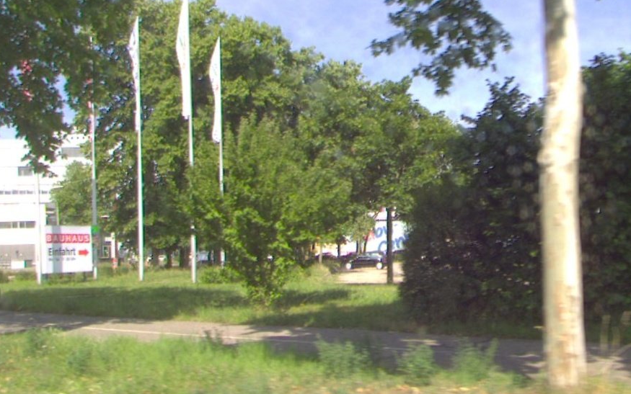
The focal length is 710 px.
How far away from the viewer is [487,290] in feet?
45.6

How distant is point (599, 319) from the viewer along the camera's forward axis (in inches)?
485

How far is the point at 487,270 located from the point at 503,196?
2.20m

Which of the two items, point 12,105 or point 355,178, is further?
point 355,178

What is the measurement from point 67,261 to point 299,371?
26.6m

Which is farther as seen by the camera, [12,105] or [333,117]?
[333,117]

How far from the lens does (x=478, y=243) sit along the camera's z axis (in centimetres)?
1455

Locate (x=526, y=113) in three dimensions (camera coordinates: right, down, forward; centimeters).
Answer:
(398, -152, 1317)

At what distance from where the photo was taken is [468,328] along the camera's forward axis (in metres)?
13.2

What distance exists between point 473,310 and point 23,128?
10392 millimetres

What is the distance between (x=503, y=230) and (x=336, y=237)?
629cm

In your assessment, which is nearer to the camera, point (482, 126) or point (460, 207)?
point (482, 126)

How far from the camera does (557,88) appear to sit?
579cm

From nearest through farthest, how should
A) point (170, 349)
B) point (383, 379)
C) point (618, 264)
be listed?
point (383, 379), point (170, 349), point (618, 264)

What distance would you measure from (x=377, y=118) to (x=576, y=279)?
20.8 m

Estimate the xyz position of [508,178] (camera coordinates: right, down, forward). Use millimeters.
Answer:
(3687, -356, 13254)

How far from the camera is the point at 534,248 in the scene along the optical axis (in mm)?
12493

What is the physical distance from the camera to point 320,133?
25.3 metres

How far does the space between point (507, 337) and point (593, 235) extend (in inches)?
92.3

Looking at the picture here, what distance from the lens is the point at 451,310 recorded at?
14.3 m

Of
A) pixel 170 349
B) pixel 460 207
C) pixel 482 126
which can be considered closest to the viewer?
pixel 170 349

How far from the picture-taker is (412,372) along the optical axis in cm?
761

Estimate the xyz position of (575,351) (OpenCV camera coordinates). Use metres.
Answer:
(2.18, 1.24, 5.64)
